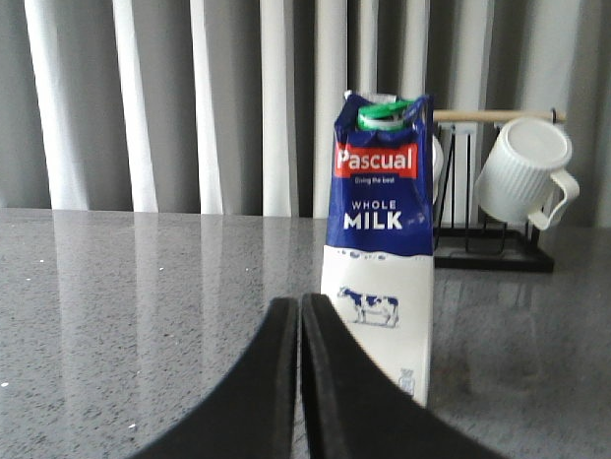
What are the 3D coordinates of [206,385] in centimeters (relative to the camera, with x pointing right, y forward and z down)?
(-7.0, 34.7, 10.9)

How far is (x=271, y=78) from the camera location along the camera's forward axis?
28.76 inches

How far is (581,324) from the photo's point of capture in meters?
0.445

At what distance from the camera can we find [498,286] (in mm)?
530

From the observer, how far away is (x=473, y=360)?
384 mm

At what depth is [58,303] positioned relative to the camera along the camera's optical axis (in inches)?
18.71

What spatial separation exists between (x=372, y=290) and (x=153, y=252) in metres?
0.397

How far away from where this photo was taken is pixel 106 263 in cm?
58.1

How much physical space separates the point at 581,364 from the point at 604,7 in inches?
21.32

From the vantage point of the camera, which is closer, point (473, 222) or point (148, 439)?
point (148, 439)

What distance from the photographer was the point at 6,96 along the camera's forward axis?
79.7 cm

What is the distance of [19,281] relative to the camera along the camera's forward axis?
53.3 centimetres

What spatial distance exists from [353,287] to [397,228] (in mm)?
47

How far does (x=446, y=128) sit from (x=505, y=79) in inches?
9.01

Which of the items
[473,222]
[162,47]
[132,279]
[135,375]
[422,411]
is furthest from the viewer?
[162,47]

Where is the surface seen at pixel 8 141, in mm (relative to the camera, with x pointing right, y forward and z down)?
(-500, 816, -149)

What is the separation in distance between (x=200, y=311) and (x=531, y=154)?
0.381m

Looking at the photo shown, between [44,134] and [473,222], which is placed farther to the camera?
[44,134]

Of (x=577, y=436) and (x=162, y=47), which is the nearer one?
(x=577, y=436)

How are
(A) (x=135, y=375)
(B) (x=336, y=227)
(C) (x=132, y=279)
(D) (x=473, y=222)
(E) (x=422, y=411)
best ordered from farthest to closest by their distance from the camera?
(D) (x=473, y=222) → (C) (x=132, y=279) → (A) (x=135, y=375) → (B) (x=336, y=227) → (E) (x=422, y=411)

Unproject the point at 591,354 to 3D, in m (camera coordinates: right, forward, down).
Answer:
(0.231, 0.395, 0.100)

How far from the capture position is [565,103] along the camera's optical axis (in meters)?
0.698

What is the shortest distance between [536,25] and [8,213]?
0.872 m
